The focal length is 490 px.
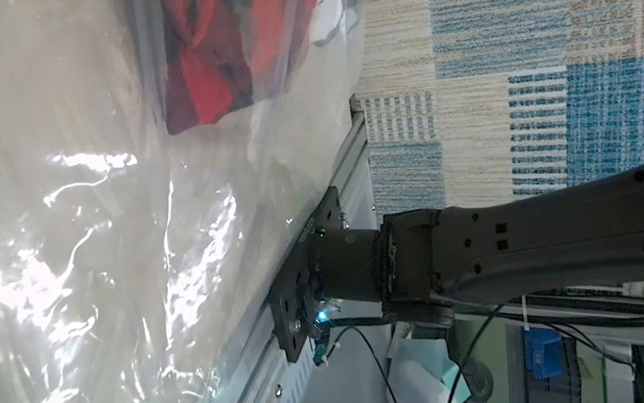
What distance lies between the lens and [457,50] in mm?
663

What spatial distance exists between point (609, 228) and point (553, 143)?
0.397 m

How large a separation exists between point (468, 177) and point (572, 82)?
163mm

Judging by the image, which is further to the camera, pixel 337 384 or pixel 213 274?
pixel 337 384

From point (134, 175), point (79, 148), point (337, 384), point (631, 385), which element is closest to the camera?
point (79, 148)

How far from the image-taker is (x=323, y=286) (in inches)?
18.45

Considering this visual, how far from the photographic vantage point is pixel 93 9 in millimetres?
200

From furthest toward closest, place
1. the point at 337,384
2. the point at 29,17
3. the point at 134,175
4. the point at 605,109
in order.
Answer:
the point at 605,109 → the point at 337,384 → the point at 134,175 → the point at 29,17

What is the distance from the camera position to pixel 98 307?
20.8 cm

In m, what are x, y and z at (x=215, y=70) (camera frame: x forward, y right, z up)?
(0.258, -0.059, 0.067)

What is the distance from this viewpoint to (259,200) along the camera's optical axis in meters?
0.371

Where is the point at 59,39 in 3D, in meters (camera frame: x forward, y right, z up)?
(0.181, -0.108, 0.062)

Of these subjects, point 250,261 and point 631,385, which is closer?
point 250,261

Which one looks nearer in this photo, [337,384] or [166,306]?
[166,306]

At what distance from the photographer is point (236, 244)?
0.335 metres

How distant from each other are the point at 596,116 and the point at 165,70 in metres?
0.581

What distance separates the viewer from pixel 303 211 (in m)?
0.466

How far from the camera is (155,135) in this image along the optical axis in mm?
245

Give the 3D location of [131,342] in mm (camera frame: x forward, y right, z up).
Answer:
(230, -93, -63)

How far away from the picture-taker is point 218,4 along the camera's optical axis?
0.251 m

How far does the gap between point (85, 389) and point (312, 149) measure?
0.324 metres

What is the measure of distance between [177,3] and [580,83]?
561mm

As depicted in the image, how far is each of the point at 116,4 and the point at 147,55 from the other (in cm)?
3.0
